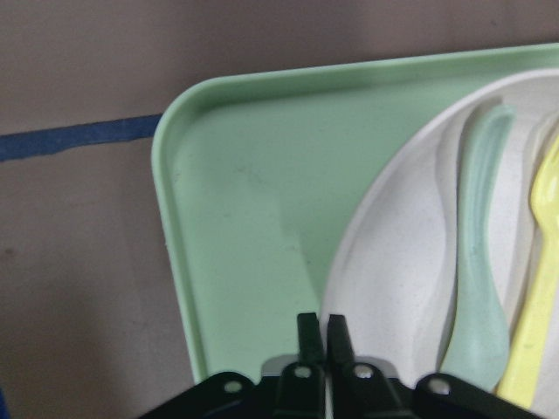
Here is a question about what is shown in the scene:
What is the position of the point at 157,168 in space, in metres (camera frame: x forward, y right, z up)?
(0.176, -0.055, 0.018)

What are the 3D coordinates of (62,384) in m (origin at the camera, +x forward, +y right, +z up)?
(0.185, -0.102, -0.081)

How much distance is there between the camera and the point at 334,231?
8.14 inches

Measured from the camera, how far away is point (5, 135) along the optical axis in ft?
0.550

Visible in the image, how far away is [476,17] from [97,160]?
206mm

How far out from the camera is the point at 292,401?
0.333 ft

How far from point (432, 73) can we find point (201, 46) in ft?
0.389

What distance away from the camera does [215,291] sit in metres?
0.192

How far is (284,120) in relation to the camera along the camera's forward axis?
19.2 centimetres

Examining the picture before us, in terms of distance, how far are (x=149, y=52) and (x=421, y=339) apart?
0.591 ft

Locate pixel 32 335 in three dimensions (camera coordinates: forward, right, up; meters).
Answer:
(0.180, -0.112, -0.057)

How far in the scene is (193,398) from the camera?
4.10 inches

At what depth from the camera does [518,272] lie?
0.655ft

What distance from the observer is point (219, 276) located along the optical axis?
192 mm

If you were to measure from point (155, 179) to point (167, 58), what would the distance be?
5.4 centimetres

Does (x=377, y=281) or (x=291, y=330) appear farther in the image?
(x=291, y=330)

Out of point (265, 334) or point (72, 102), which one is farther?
point (265, 334)

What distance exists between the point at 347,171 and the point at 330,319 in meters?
0.081

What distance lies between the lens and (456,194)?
0.579 ft

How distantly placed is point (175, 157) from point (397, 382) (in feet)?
0.414

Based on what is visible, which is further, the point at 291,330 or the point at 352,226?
the point at 291,330
